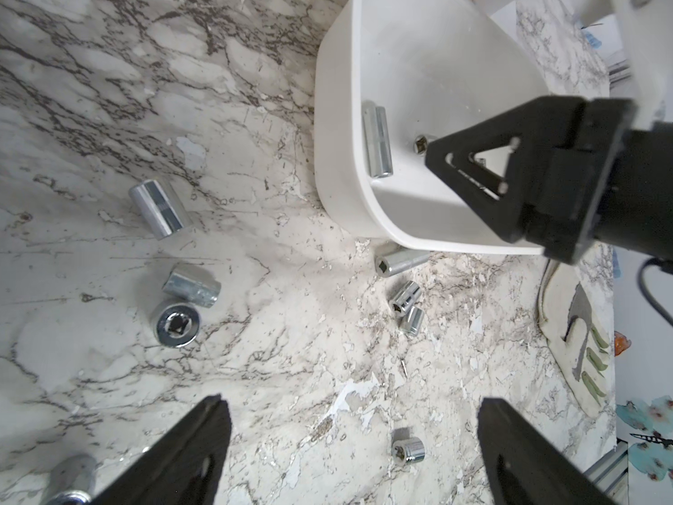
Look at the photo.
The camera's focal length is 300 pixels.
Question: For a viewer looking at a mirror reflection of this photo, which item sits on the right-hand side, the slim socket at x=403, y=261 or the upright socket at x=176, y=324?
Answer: the upright socket

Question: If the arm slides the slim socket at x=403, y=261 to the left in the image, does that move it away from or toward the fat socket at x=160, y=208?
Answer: toward

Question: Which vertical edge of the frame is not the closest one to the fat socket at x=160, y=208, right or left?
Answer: right

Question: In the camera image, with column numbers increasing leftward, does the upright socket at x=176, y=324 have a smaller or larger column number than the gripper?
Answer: larger

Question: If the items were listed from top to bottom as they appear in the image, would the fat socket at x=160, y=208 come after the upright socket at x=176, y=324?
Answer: no

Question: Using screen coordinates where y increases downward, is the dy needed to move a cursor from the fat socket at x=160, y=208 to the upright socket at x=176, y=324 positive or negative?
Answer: positive

